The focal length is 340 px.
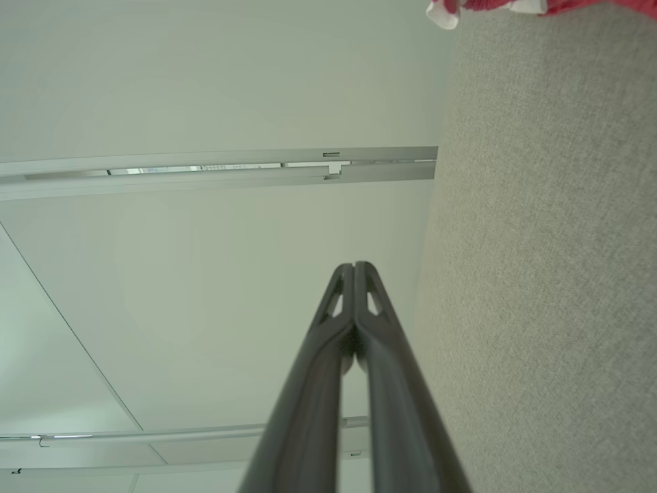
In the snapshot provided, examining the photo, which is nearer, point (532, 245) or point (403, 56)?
point (532, 245)

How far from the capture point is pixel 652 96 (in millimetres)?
121

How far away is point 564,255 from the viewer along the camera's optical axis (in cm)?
17.3

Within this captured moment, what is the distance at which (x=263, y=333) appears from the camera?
908 mm

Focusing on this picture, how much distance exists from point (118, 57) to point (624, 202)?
701 millimetres

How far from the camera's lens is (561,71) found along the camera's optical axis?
16.9 centimetres

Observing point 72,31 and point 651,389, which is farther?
point 72,31

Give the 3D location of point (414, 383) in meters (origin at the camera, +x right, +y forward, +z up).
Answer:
(0.016, 0.063, -0.026)

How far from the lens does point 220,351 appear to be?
3.054ft

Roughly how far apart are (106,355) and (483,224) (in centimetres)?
101.4

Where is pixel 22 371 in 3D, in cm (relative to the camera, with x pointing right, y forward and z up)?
(-83.3, 92.5, -34.1)

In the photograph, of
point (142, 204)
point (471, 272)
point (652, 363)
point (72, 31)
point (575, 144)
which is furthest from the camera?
point (142, 204)

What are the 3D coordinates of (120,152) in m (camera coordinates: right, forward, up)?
(-0.390, 0.645, 0.177)

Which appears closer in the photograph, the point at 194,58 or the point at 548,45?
the point at 548,45

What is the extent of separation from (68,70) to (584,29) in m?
0.72

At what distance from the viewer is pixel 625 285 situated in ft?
0.45

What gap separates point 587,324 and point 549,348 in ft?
0.11

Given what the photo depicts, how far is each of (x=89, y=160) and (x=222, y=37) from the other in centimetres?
33.8

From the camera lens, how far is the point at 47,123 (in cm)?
61.0

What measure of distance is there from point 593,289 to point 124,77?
2.314 ft

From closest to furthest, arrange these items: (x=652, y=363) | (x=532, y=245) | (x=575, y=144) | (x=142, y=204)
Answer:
(x=652, y=363), (x=575, y=144), (x=532, y=245), (x=142, y=204)

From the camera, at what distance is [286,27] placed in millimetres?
558

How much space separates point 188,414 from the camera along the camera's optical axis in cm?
107.8
